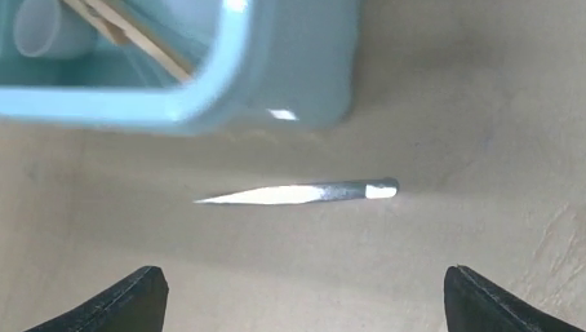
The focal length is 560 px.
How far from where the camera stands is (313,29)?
0.27 m

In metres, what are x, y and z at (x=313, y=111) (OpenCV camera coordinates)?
(0.010, -0.027, 0.290)

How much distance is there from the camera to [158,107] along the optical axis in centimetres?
18.7

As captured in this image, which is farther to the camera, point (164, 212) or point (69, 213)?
point (69, 213)

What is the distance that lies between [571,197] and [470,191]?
0.153 ft

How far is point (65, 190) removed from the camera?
16.37 inches

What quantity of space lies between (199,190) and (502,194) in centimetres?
18.4

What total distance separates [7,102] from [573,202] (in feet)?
0.81

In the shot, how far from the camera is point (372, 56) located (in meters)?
0.32

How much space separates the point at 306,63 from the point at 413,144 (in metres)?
0.07

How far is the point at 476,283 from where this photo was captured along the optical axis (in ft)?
0.40

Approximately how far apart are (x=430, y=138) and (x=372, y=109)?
0.122ft

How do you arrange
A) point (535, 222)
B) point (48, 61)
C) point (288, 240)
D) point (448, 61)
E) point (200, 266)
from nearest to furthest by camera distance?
1. point (535, 222)
2. point (448, 61)
3. point (288, 240)
4. point (200, 266)
5. point (48, 61)

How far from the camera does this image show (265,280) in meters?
0.33

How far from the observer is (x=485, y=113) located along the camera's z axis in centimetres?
28.2

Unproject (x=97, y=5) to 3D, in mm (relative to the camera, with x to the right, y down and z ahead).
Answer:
(-120, -98, 360)

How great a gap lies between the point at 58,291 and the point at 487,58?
0.33 m

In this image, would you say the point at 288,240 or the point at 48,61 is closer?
the point at 288,240

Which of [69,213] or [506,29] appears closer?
[506,29]

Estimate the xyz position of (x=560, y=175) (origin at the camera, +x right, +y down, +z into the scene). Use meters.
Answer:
(0.127, 0.004, 0.262)

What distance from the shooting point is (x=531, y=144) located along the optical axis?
270mm

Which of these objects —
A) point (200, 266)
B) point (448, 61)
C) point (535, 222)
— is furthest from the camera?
point (200, 266)

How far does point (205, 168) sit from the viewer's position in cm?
35.8
